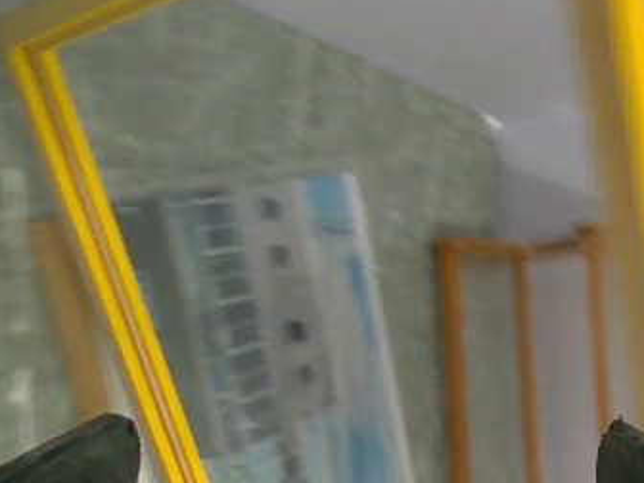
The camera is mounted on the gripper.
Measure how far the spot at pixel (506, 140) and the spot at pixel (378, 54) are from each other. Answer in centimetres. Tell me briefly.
I'd say 29.3 cm.
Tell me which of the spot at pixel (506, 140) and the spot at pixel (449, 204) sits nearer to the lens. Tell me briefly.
It looks like the spot at pixel (449, 204) is nearer.
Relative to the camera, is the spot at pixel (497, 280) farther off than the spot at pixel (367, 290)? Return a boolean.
True
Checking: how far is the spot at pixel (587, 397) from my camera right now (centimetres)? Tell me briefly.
It's about 91.7 cm away.
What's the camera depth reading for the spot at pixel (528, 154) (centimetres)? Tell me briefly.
About 100.3 cm.
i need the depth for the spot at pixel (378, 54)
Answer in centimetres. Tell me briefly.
Its depth is about 78.5 cm.
